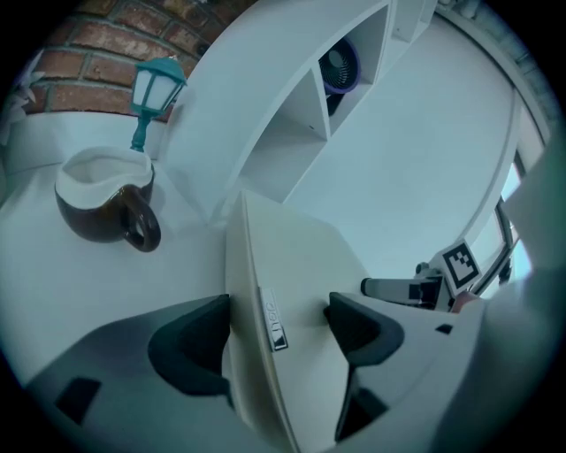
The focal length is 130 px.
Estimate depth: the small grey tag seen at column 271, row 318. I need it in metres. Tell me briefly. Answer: Approximately 0.063 m.
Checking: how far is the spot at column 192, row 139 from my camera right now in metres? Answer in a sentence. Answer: Its depth is about 0.158 m.
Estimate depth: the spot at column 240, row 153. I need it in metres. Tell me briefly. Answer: Looks like 0.138 m.
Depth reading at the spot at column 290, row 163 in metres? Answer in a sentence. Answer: I'd say 0.373 m.
